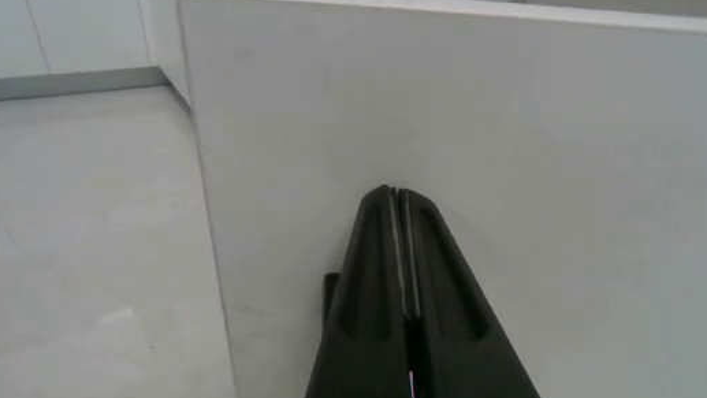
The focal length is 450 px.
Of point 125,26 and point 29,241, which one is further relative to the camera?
point 125,26

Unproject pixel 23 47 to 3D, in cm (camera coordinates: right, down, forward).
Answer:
(-112.4, -51.8, 155.4)

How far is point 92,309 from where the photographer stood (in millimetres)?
966

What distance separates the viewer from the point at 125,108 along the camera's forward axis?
69.14 inches

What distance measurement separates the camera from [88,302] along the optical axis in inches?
38.51

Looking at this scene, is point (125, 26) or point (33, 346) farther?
point (125, 26)

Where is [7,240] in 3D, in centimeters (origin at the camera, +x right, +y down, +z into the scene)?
(-84.6, 10.1, 109.7)

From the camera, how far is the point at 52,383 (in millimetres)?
821

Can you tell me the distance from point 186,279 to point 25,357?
330 mm

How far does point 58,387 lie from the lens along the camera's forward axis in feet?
2.676

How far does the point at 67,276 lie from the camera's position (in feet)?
3.381

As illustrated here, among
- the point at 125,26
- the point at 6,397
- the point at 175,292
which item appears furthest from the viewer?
the point at 125,26

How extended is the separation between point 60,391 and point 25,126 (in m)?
1.147

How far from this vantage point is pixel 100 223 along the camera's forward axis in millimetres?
1182

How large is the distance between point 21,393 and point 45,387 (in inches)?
1.42

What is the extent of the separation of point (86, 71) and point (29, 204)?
667mm

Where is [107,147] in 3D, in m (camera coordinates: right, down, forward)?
(-0.823, -0.172, 1.512)

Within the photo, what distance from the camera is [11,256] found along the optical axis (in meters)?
1.053

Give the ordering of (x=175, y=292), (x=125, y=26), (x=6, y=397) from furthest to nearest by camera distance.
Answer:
(x=125, y=26) > (x=175, y=292) > (x=6, y=397)

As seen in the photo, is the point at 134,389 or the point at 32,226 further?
the point at 32,226

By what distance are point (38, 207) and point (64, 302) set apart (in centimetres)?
38.8

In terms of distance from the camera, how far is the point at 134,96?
185.8 centimetres

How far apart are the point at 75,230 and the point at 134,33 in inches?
33.91
